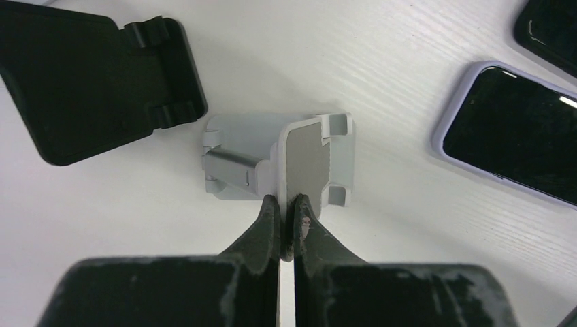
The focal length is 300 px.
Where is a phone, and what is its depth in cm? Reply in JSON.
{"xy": [505, 134], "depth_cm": 21.5}
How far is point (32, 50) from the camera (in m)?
0.121
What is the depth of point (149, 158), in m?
0.233
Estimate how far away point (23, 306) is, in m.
0.278
